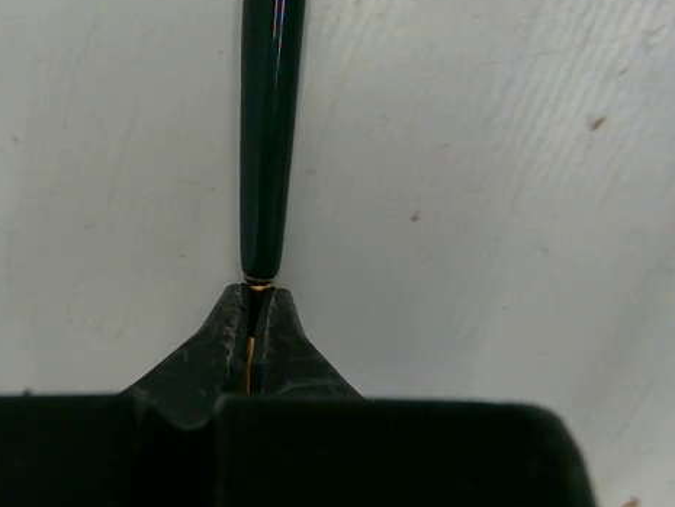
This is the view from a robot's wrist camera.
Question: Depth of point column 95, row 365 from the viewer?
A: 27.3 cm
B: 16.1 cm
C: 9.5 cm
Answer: B

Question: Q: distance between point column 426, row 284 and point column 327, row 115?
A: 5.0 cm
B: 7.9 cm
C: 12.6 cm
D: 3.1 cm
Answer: A

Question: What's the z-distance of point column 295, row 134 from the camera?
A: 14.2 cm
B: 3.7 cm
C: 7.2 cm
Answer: A

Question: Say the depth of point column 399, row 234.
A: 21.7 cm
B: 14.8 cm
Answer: B

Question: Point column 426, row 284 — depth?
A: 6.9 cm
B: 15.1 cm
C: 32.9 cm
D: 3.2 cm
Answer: B

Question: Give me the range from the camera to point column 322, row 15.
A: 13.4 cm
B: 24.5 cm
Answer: A

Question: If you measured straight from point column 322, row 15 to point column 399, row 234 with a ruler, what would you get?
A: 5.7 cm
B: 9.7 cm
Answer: A

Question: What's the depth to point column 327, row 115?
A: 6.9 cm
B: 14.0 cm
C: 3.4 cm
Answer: B

